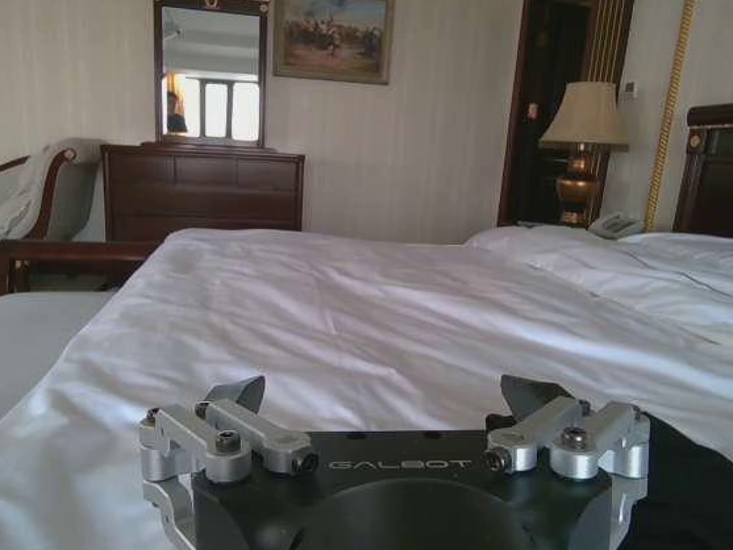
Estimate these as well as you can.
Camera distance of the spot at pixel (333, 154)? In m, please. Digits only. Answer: 3.63
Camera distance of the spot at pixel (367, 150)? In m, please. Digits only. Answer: 3.68
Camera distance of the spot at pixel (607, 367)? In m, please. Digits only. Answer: 0.82
